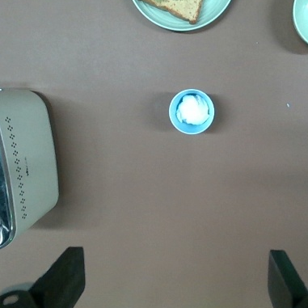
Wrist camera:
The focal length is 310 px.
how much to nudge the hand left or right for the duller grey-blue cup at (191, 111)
Roughly 0.001 m to the right.
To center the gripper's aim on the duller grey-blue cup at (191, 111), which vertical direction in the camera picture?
Camera frame says up.
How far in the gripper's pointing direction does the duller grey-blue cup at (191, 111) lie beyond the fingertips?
Roughly 0.439 m.
